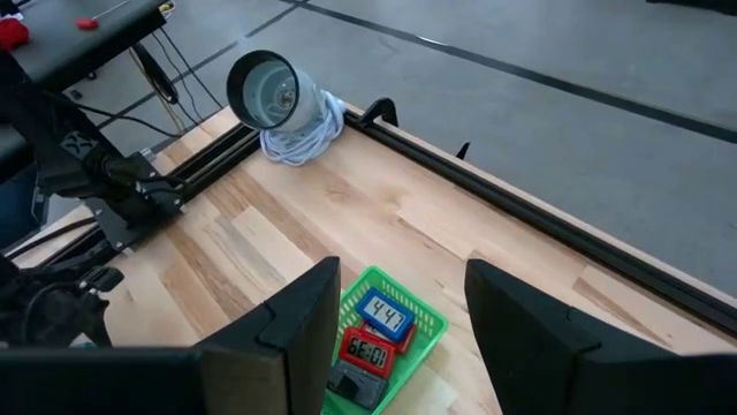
Output the position of the blue clock minus the position of the fingertips, along camera axes x right, y down, z forward, in inches.

(0.3, 3.9, 12.6)

